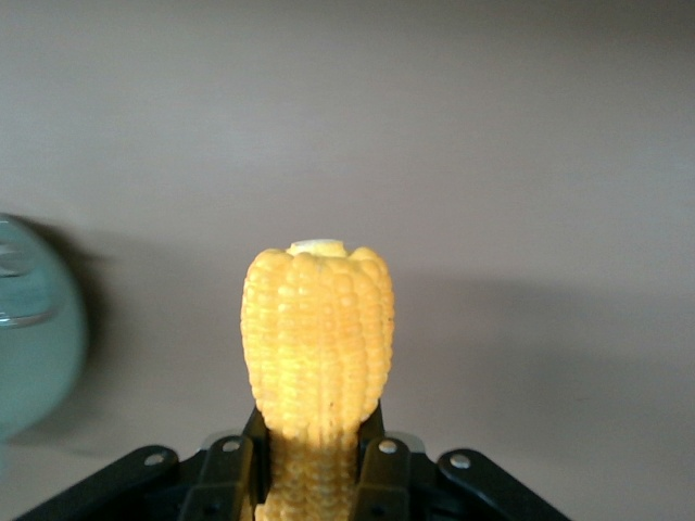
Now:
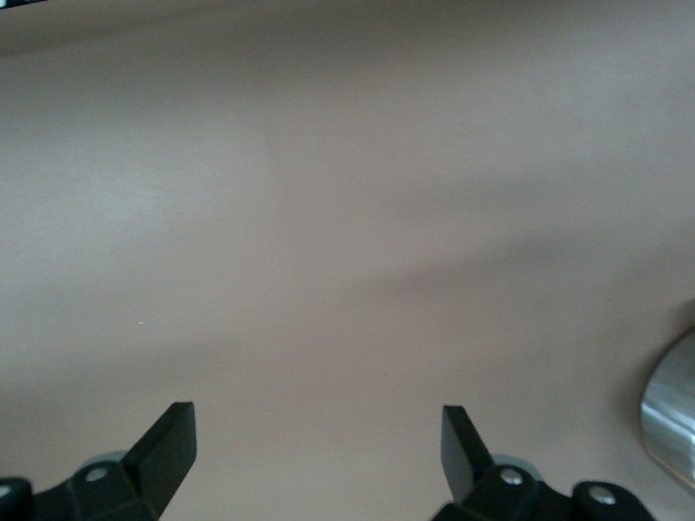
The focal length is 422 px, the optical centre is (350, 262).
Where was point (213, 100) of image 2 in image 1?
[525, 30]
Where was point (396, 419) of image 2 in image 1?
[568, 450]
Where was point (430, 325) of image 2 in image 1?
[655, 359]
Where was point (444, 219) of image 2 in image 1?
out of view
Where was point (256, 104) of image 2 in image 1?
[569, 49]
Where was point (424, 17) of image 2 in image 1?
out of view
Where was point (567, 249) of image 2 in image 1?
out of view
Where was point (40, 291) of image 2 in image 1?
[259, 169]
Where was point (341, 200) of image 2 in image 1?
[616, 183]
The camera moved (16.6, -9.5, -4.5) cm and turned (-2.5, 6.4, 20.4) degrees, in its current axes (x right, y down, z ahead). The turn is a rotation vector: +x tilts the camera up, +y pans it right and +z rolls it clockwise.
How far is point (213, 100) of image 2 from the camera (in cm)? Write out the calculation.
Same point in image 1: (525, 30)
Lens distortion: small
Without the rotation = (525, 30) rotated by (2.5, -6.4, -20.4) degrees = (384, -26)
Parallax in x = 384 - 213 = 171 px
Pixels from centre = 384 - 350 = 34 px
Depth = (focal length * move right - pixels from centre * move ahead) / parallax = (422 * 16.6 - 34 * (-4.5)) / 171 = (7005.2 - (-153)) / 171 = 7158.2 / 171 = 41.9 cm
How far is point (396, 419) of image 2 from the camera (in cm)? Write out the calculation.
Same point in image 1: (568, 450)
Lens distortion: small
Without the rotation = (568, 450) rotated by (2.5, -6.4, -20.4) degrees = (554, 346)
Parallax in x = 554 - 396 = 158 px
Pixels from centre = 554 - 350 = 204 px
Depth = (focal length * move right - pixels from centre * move ahead) / parallax = (422 * 16.6 - 204 * (-4.5)) / 158 = (7005.2 - (-918)) / 158 = 7923.2 / 158 = 50.1 cm
